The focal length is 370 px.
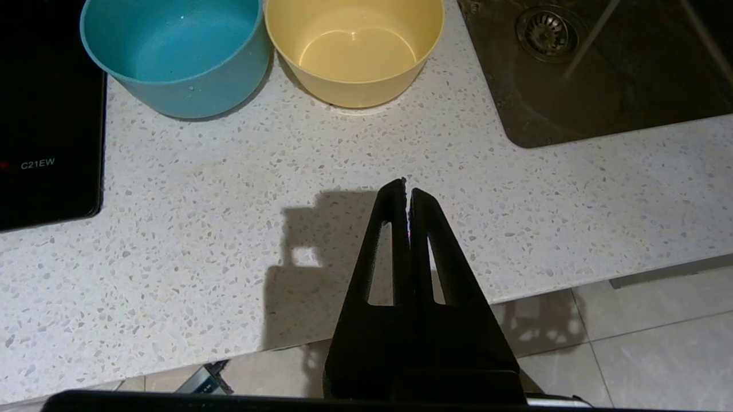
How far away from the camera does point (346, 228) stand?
9.90 inches

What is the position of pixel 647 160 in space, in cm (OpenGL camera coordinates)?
(20.7, 3.8, -27.2)

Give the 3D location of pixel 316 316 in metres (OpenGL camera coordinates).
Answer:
(-0.032, -0.065, -0.232)

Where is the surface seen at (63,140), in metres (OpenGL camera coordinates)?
(-0.220, 0.052, -0.267)

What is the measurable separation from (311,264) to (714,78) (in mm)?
349

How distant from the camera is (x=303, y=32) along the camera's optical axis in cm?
29.7

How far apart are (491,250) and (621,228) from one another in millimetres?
94

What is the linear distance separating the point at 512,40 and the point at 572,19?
6.1 cm

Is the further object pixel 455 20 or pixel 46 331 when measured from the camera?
pixel 455 20

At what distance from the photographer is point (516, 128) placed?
280 mm

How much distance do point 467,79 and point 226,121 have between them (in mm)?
190

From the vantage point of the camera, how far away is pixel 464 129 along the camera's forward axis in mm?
279

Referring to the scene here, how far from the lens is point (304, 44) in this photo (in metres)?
0.30

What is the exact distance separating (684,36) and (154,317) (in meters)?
0.46

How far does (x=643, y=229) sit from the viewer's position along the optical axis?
25.4cm

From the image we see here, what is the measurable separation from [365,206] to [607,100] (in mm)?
209

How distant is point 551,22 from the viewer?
1.037 feet

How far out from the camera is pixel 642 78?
296mm

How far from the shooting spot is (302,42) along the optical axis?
298mm
